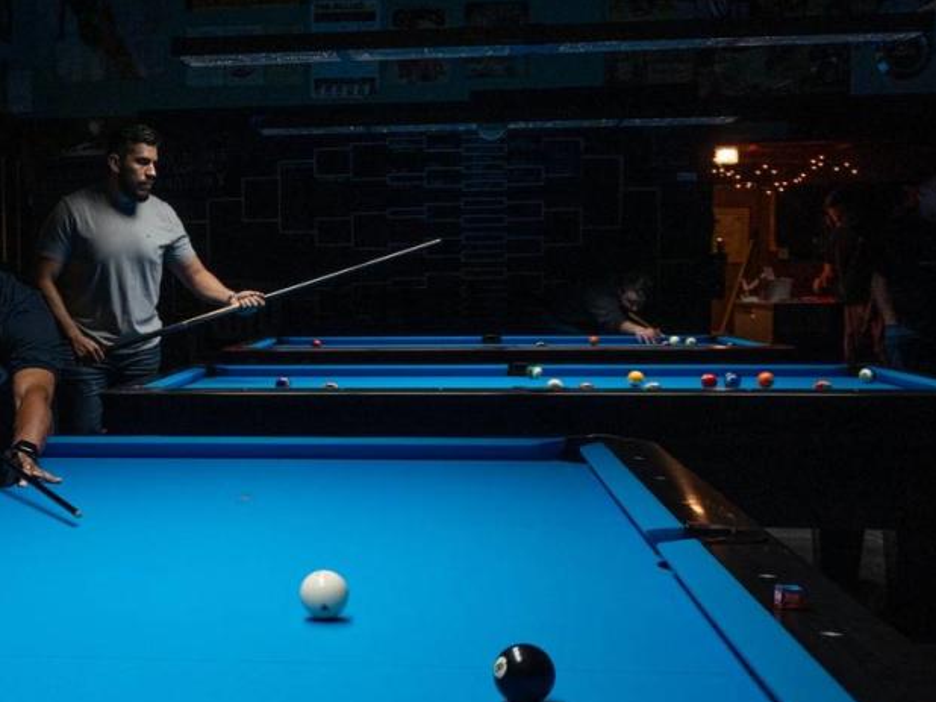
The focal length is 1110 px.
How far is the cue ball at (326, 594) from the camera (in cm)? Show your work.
Endpoints: (323, 568), (323, 621)
Physical size ≈ 5.9 cm
Size in pixels = 621 − 568 = 53 px
Distance from the camera = focal length × physical size ÷ size in pixels = 1110 × 5.9 ÷ 53 = 123.6 cm
